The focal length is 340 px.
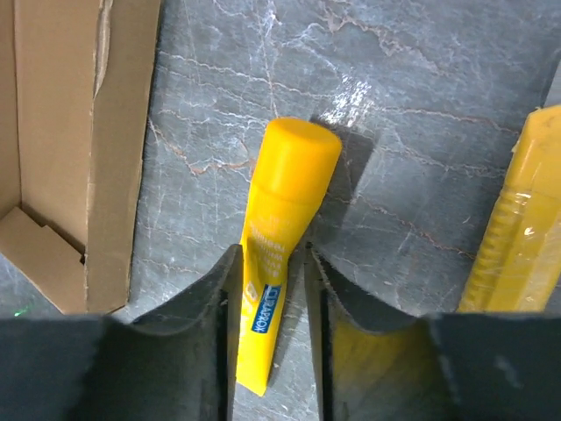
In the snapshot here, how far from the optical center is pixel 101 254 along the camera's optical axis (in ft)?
0.668

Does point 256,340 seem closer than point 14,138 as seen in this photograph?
Yes

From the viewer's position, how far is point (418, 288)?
0.453ft

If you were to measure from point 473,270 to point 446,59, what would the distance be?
7.3 centimetres

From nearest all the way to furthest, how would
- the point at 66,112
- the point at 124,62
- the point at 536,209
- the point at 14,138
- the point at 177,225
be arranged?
the point at 536,209 → the point at 124,62 → the point at 177,225 → the point at 66,112 → the point at 14,138

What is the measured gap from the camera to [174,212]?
197 mm

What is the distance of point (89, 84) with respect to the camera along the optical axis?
20.7cm

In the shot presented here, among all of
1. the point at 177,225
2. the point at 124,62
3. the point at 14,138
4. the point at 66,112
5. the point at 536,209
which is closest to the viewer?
the point at 536,209

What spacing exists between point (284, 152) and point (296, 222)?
2.7 centimetres

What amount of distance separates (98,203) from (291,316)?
121 millimetres

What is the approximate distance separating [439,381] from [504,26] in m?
0.116

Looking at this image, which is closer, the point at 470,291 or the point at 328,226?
the point at 470,291

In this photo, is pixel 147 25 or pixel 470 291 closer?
pixel 470 291

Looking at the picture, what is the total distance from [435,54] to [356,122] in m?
0.035

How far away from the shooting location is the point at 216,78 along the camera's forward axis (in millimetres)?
161

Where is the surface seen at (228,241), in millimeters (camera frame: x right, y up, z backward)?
(-27, -16, -182)

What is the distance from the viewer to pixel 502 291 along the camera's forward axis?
11.1cm

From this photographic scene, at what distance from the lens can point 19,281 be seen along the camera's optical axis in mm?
322

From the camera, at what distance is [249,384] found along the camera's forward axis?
185 mm

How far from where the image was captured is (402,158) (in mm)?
129

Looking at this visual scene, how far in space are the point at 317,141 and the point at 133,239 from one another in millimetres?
156

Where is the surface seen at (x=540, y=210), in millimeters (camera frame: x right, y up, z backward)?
(78, 0, -101)

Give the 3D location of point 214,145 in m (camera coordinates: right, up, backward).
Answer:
(-0.032, 0.033, -0.171)
